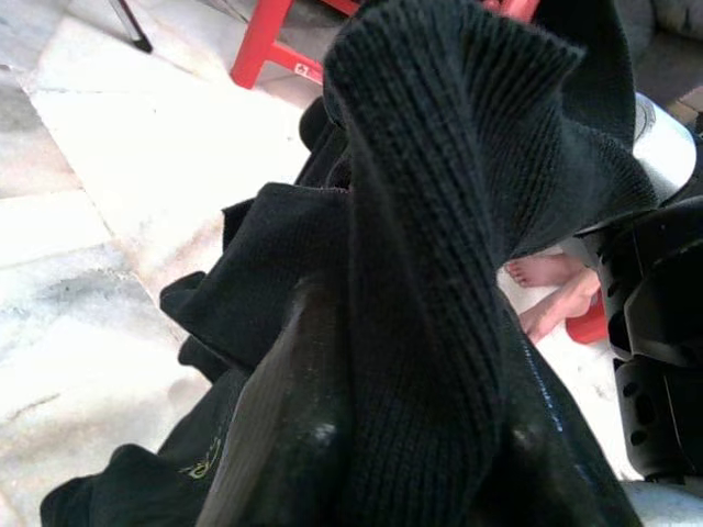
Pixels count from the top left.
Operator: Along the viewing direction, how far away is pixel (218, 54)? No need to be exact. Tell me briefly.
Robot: Roughly 1021 millimeters from the viewpoint.
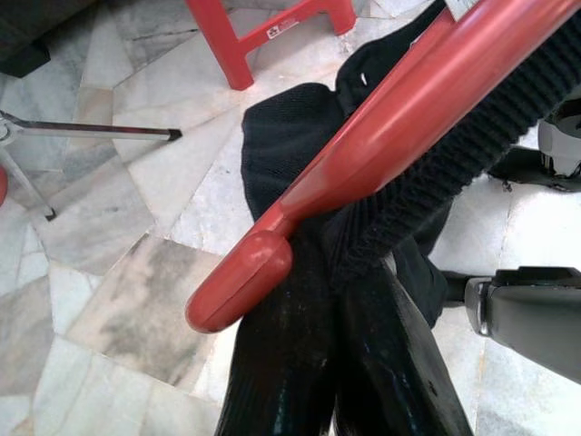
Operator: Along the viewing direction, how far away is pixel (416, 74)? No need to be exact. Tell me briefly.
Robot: Roughly 62 millimeters from the viewpoint.
